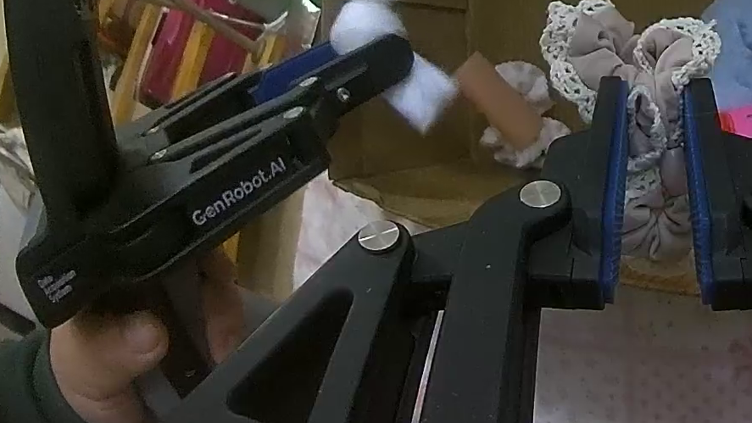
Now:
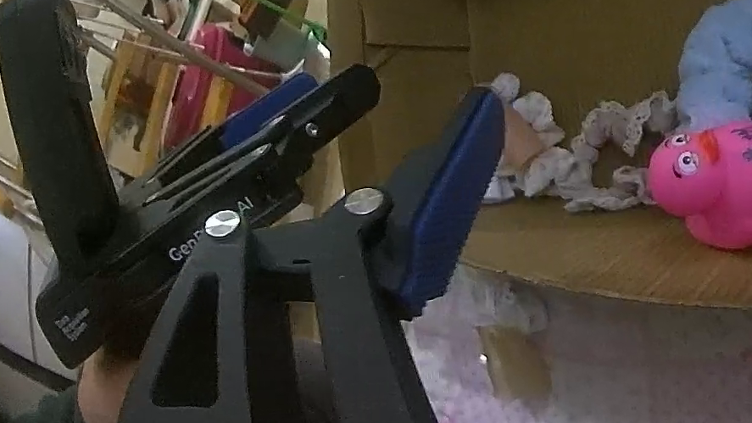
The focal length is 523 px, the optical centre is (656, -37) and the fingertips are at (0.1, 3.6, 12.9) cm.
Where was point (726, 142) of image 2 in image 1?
[743, 127]
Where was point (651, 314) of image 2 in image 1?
[635, 299]
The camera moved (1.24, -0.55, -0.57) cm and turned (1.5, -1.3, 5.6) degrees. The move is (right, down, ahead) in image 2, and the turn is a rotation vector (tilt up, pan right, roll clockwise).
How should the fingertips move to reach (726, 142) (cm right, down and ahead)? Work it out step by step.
In image 1: (743, 127)
Lens distortion: small
With the camera's turn undone = (743, 127) rotated by (-1.5, 1.3, -5.6) degrees = (773, 133)
Disparity in x = 773 - 726 = 47 px
Pixels from centre = 773 - 656 = 117 px
Depth = (focal length * move right - pixels from centre * move ahead) / disparity = (523 * 1.24 - 117 * (-0.57)) / 47 = (648.52 - (-66.69)) / 47 = 715.21 / 47 = 15.2 cm
Right of the camera: about 2.2 cm
Down from the camera: about 5.5 cm
From the fingertips = (right, down, depth) - fingertips = (2.2, 5.5, 15.2) - (0.1, 3.6, 12.9) = (2.1, 1.9, 2.3) cm
Between the fingers? no
